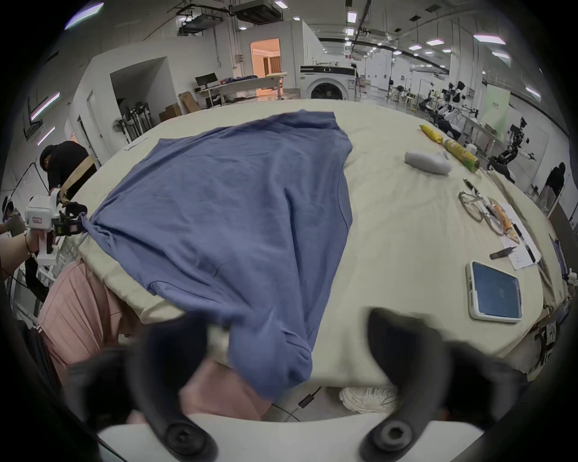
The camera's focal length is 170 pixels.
Give the depth of the spot at (392, 207) relative to the camera.
A) 21.6 cm
B) 218.6 cm
C) 101.0 cm
D) 46.7 cm
-> A
The spot at (392, 207) from the spot at (190, 95), distance?
A) 633.2 cm
B) 443.0 cm
-> A
Looking at this photo, what's the depth of the spot at (237, 247)?
A) 4.7 cm
B) 9.1 cm
C) 17.7 cm
D) 34.4 cm
-> C
